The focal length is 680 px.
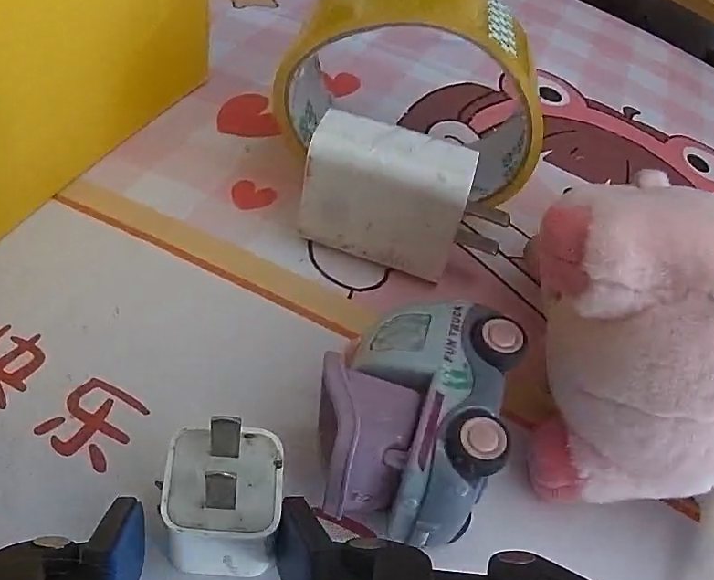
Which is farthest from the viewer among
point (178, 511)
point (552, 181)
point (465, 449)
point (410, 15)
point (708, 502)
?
point (552, 181)

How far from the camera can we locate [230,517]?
11.9 centimetres

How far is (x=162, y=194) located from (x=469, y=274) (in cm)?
11.2

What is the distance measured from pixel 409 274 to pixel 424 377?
0.252 feet

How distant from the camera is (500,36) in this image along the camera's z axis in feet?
0.65

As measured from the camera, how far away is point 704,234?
13.8 cm

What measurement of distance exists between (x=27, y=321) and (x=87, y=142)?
77 mm

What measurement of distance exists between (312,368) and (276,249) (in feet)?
0.16

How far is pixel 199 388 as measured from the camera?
18.6 centimetres

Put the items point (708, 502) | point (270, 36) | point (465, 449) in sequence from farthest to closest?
point (270, 36)
point (708, 502)
point (465, 449)

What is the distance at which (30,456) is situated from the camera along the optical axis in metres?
0.16

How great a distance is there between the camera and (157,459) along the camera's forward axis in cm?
16.9

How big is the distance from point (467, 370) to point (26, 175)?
0.16 m

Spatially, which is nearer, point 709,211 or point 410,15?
point 709,211

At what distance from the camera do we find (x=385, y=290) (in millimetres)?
222

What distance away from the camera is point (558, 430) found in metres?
0.17

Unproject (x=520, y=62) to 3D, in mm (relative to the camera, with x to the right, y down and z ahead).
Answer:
(53, -70, 201)

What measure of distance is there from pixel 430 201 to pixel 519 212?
7.3cm

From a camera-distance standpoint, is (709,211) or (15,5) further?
(15,5)

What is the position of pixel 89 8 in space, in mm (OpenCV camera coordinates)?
(-84, -96, 201)

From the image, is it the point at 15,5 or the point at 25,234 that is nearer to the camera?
the point at 15,5

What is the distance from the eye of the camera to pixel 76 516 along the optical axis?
154mm

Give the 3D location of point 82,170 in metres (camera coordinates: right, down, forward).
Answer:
(-0.101, -0.046, 0.237)
